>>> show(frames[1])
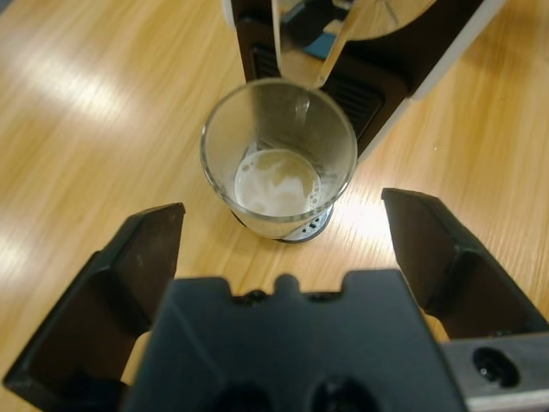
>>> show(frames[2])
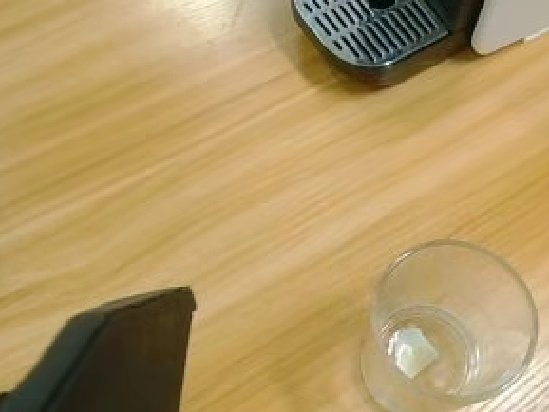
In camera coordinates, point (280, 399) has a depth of 28.8 cm.
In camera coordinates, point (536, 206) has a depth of 33.7 cm.
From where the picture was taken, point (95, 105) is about 37.3 cm away.
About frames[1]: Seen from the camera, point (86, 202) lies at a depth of 22.2 cm.
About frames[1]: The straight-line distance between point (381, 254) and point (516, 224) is 13.0 cm.
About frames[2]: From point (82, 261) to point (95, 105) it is 9.6 cm.
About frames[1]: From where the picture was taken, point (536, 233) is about 22.2 cm away.
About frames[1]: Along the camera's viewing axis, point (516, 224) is 22.4 cm out.
